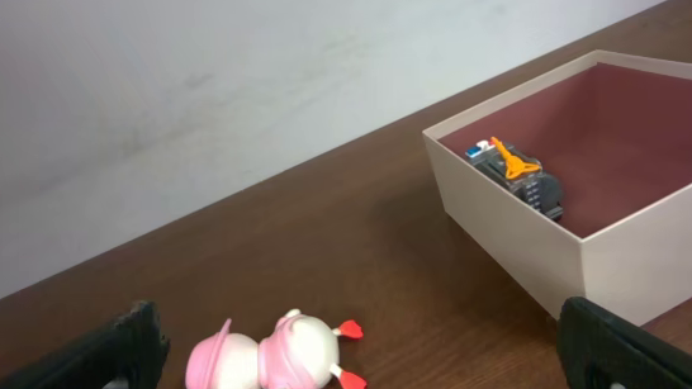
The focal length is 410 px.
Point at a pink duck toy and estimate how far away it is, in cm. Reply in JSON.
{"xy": [285, 366], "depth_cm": 26.9}
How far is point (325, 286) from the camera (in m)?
0.38
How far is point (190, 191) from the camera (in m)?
0.61
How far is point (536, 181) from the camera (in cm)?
31.2
